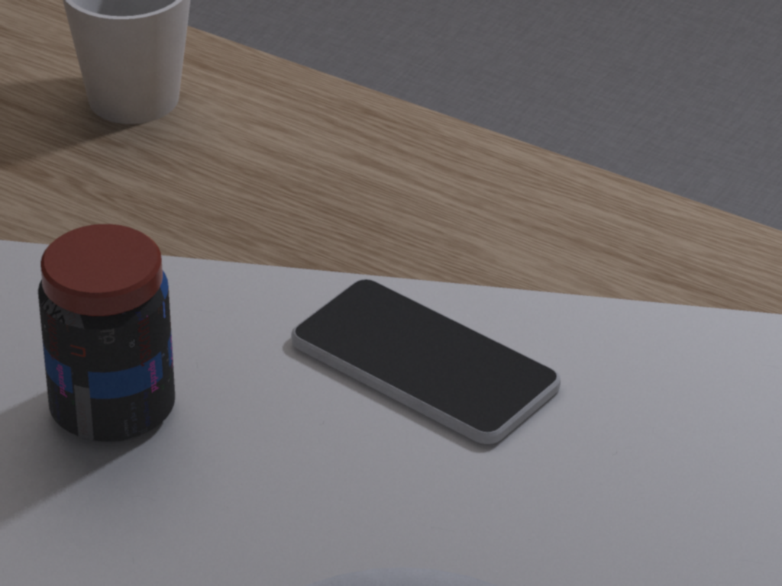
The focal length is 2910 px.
How far is the jar at column 106, row 333 located from the phone at column 426, row 361 in m?
Answer:
0.19
Can you tell if the spot at column 127, row 141 is closer to the camera than the spot at column 700, row 30? (yes/no)
Answer:
Yes
Estimate how far from the lens the jar at column 106, row 333 is. Answer in m.
Answer:
1.47
Checking: how far is the phone at column 426, row 361 from my camera right now in m?
Answer:
1.56
Give me the range from the camera to the spot at column 100, row 75. Answer in m.
Answer:
1.73
What is the true 3D distance from the spot at column 133, row 188 to the spot at column 127, row 141 in m?
Answer:
0.05
